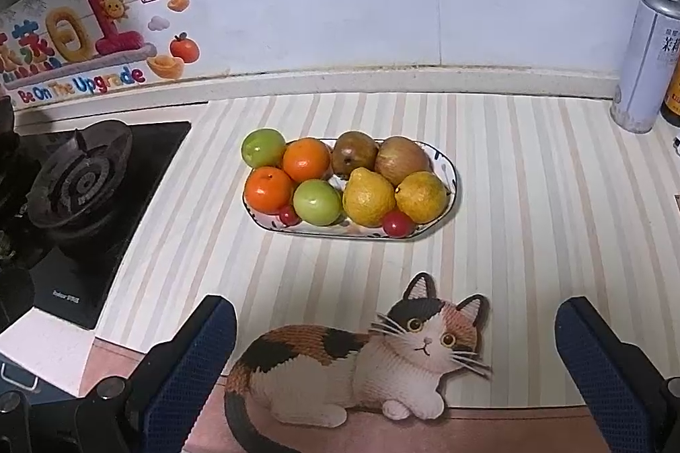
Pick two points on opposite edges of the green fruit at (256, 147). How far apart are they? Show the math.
True size ≈ 5.9 cm
Endpoints: (240, 149), (284, 146)
Size in the image = √((284 − 240)² + (149 − 146)²) = 44 px
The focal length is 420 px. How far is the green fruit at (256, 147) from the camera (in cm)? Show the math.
Depth = focal length × true size / size in the image = 420 × 5.9 / 44 = 56.3 cm
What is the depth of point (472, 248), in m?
0.480
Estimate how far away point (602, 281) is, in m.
0.430
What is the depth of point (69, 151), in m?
0.618
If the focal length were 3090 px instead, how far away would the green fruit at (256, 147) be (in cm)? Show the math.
Depth = focal length × true size / size in the image = 3090 × 5.9 / 44 = 414.3 cm
